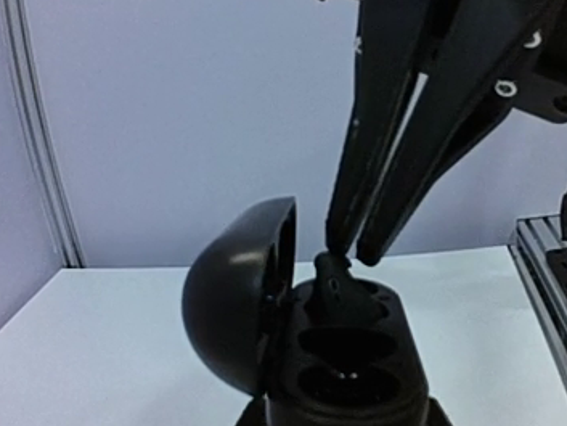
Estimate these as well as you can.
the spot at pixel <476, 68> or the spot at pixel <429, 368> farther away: the spot at pixel <429, 368>
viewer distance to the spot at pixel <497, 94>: 0.138 m
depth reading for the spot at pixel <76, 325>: 0.700 m
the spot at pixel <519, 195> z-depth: 0.754 m
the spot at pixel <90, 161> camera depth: 0.848 m
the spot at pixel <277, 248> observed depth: 0.093 m
